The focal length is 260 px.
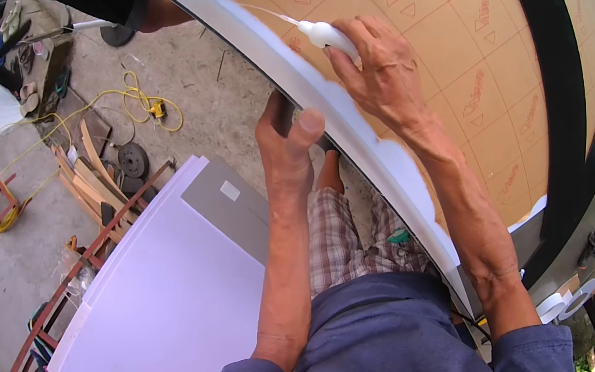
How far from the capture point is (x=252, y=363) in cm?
27.6

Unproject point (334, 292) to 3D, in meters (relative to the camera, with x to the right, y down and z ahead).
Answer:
(0.074, 0.202, 0.457)

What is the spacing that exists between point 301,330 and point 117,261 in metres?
0.77

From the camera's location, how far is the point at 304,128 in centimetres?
20.8

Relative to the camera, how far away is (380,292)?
0.39 meters

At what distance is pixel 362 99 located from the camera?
0.796 ft

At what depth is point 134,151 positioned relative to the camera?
4.108 ft

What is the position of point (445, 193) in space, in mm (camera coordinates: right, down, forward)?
(170, 6, 258)

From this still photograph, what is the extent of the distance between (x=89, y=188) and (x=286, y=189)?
116.2cm

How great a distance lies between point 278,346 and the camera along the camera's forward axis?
31.9 centimetres

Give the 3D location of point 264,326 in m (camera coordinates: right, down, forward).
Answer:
(-0.046, 0.203, 0.331)

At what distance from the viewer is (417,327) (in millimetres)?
241

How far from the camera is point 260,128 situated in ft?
0.90

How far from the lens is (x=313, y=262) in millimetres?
582

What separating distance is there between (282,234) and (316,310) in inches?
9.61
